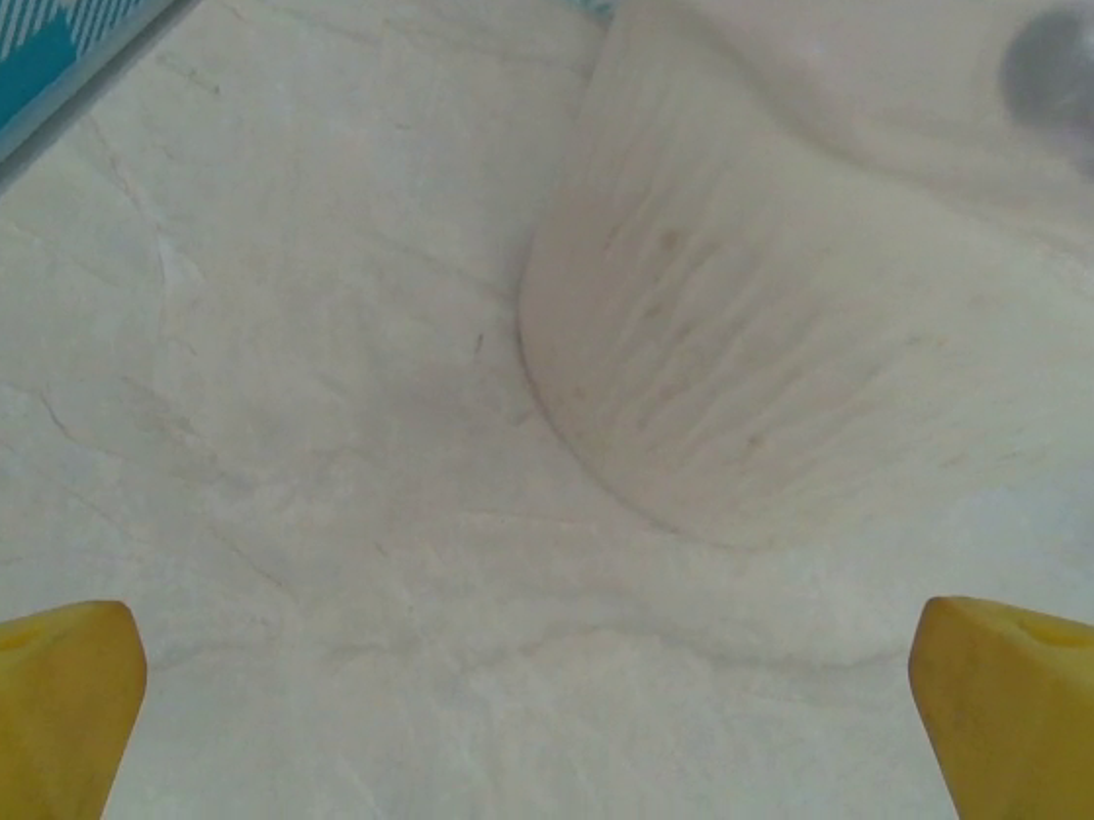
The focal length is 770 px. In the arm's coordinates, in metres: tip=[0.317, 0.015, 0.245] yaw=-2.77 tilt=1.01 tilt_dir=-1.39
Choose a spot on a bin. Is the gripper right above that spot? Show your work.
Bin: at (725, 368)
Spot straight below the gripper: (345, 750)
Offset right in the picture: about 0.091 m
Offset up in the picture: about 0.098 m
Picture right, in the arm's axes = (cos(yaw), sin(yaw)) = (cos(-2.77), sin(-2.77)) = (-0.932, -0.363)
Picture up, in the arm's axes = (-sin(yaw), cos(yaw)) = (0.363, -0.932)
Move = offset right * picture right + offset up * picture up = 0.091 * (-0.932, -0.363) + 0.098 * (0.363, -0.932) = (-0.049, -0.124) m
Target = tip + move = (0.317, 0.015) + (-0.049, -0.124) = (0.268, -0.109) m
Length of the move = sqrt((-0.049)^2 + (-0.124)^2) = 0.133 m
Lined up (within 0.02 m)? 0.133 >= 0.02, so no
